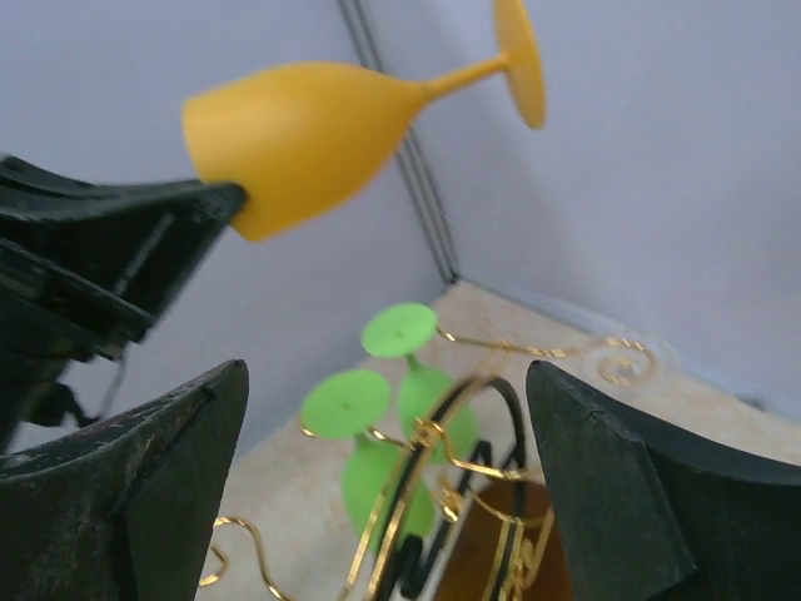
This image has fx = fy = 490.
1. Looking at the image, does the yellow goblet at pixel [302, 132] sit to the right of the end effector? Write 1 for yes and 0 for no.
0
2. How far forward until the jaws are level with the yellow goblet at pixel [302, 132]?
0.132 m
